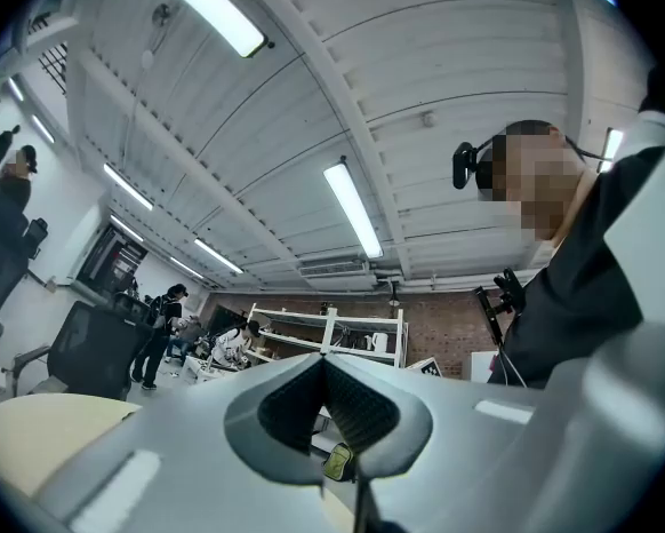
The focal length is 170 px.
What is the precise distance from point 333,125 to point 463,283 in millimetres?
2543

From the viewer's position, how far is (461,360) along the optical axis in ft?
6.349

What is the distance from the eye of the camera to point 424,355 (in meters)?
2.210

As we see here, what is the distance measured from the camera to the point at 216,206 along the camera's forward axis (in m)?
2.389

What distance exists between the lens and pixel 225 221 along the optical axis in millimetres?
2680

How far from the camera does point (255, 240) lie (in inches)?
119.56

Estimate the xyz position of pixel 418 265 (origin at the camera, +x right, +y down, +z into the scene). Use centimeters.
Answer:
(140.4, -1.2, 268.0)

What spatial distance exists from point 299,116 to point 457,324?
320.3 cm

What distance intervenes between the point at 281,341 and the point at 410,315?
258.6cm

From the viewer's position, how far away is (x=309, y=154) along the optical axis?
60.62 inches

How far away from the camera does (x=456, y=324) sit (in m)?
2.230

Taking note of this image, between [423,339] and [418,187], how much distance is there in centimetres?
208.4

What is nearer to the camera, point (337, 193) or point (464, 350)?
point (337, 193)

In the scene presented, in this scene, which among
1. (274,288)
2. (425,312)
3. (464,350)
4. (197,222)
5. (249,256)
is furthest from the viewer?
(274,288)

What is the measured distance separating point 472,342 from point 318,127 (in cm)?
319.1

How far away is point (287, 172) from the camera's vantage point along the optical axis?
5.754 ft

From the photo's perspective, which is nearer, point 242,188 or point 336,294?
point 242,188

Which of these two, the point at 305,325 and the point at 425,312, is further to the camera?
the point at 305,325

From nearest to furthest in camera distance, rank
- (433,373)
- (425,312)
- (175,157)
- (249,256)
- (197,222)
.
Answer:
(433,373), (175,157), (425,312), (197,222), (249,256)

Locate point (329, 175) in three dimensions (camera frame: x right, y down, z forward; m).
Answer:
(-0.016, -0.740, 1.315)

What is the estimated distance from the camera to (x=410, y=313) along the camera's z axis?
8.634 ft

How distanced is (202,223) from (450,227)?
4160 millimetres

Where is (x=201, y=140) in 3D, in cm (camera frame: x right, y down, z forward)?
(-149.4, -149.6, 143.0)
